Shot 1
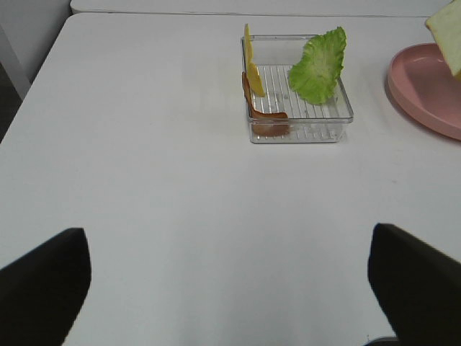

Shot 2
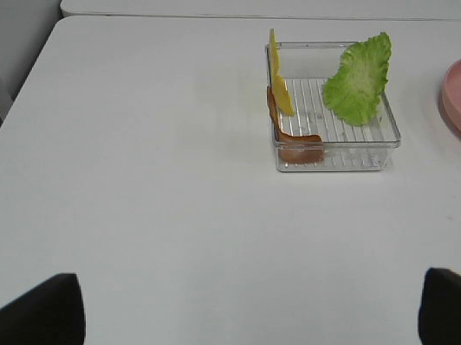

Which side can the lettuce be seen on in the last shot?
Right.

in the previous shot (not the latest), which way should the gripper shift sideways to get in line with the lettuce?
Right.

